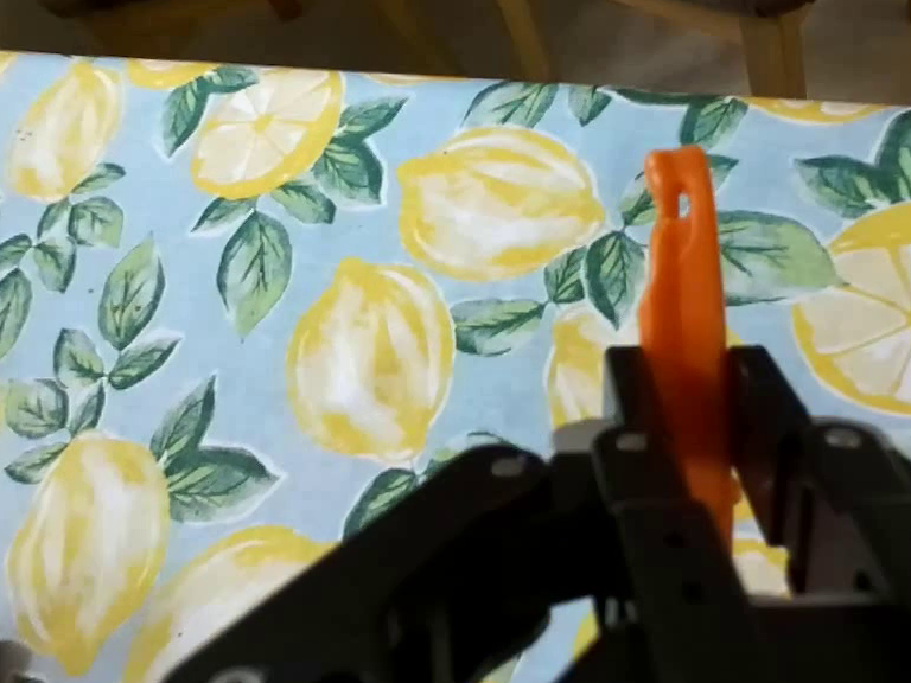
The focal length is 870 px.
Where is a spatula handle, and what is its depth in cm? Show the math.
Pixel: (686, 280)
Edge pixels: (643, 352), (727, 346)
Size in pixels = sqrt((727 - 643)^2 + (352 - 346)^2) = 84 px
True size ≈ 1.6 cm
Depth = focal length * true size / size in pixels = 870 * 1.6 / 84 = 16.6 cm
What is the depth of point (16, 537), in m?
0.333
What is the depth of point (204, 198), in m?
0.387
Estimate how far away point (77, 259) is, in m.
0.394
